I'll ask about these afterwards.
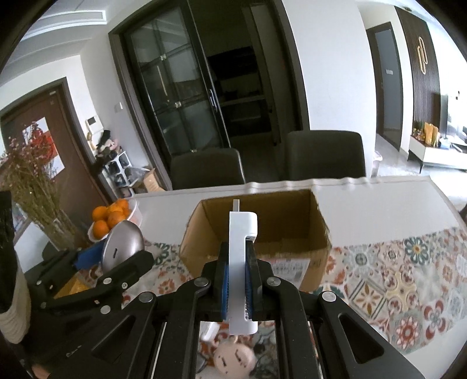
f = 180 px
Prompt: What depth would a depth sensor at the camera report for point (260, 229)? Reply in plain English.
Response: About 411 mm from the camera.

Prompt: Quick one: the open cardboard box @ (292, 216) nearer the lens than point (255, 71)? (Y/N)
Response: Y

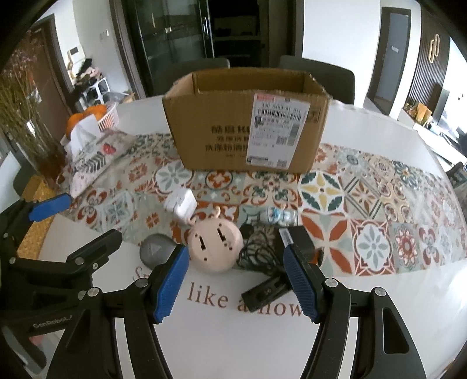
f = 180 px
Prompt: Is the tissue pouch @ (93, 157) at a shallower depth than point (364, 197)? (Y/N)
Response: N

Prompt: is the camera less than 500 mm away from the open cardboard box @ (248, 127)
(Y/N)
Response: Y

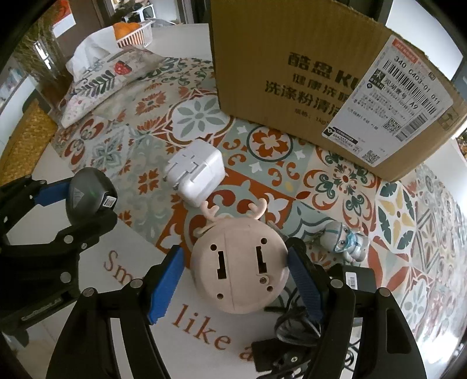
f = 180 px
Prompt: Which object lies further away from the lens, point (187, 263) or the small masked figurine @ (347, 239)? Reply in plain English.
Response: It would be point (187, 263).

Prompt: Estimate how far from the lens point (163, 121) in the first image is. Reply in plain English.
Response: 1557 mm from the camera.

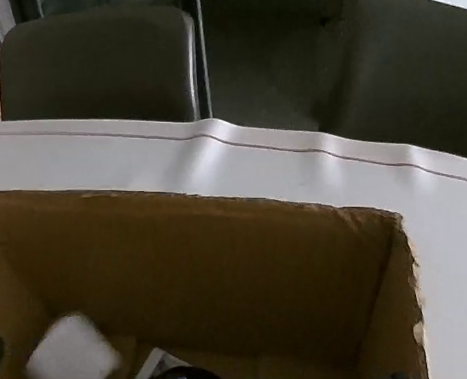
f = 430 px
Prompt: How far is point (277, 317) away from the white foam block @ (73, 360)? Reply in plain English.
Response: Approximately 122 mm.

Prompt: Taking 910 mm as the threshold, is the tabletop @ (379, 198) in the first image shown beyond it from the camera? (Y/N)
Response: N

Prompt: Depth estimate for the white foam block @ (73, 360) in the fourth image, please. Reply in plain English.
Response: Approximately 218 mm.

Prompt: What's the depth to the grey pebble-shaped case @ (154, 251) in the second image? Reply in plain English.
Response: It's roughly 220 mm from the lens.

